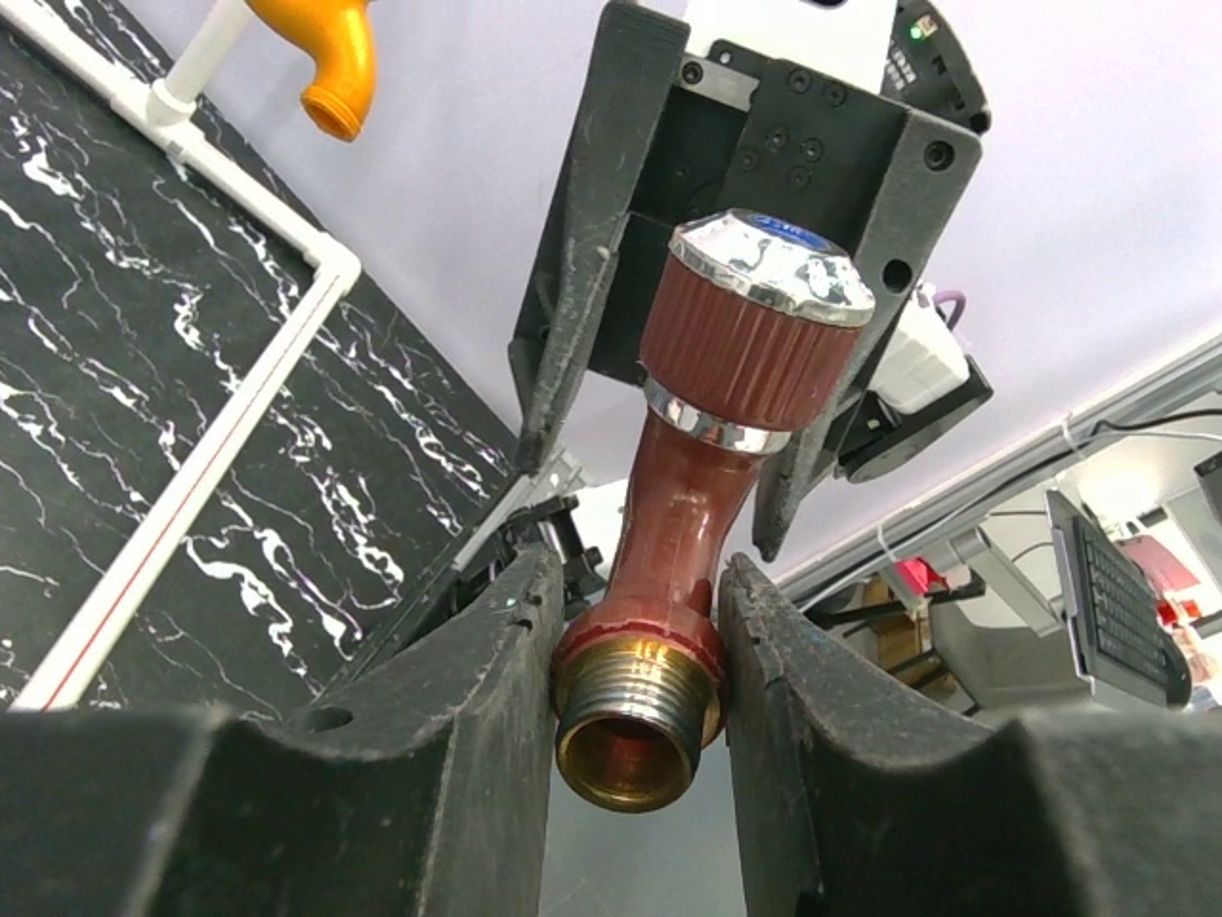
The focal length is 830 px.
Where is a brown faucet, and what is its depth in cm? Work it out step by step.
Position in the image: (699, 478)
Edges: (610, 808), (786, 225)
Size in the image = √((786 − 610)² + (808 − 225)²) = 609 px
Physical size ≈ 9.9 cm
Distance from the camera = focal length × physical size / size in the image = 830 × 9.9 / 609 = 13.5 cm
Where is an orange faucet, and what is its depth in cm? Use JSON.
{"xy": [329, 58], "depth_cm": 25.4}
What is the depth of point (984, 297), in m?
0.76
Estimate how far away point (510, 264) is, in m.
0.85
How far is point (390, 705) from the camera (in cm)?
7.8
